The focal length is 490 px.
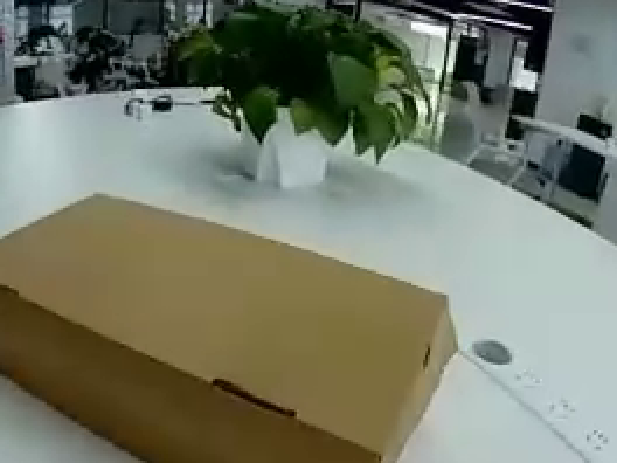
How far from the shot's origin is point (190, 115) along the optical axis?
4.165 feet

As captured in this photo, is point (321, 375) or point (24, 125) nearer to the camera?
point (321, 375)

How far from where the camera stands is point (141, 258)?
30.1cm

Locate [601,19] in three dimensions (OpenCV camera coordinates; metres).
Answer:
(3.188, -2.473, 4.331)

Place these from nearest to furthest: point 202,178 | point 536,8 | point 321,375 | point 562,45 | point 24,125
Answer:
point 321,375, point 202,178, point 24,125, point 562,45, point 536,8

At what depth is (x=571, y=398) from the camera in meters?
0.374

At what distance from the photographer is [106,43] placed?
5448 millimetres

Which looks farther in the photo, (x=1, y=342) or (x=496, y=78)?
(x=496, y=78)

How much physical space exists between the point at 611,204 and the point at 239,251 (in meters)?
3.028

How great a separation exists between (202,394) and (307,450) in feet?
0.175

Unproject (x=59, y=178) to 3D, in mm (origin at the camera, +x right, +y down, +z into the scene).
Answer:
(-393, -100, 722)

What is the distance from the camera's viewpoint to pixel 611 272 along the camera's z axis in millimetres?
684

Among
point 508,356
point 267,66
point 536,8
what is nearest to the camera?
point 508,356

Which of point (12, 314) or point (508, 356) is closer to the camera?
point (12, 314)

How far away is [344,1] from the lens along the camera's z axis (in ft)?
21.069

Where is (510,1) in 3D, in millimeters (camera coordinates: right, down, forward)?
(2616, -3072, 5496)

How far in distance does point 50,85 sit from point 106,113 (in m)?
4.572

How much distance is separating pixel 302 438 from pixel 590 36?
579.5 cm

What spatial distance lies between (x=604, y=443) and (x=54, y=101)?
68.29 inches

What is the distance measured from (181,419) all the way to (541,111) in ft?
19.049

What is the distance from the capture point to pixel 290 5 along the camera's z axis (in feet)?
2.069

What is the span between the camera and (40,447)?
0.817ft

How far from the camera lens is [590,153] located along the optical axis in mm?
4228
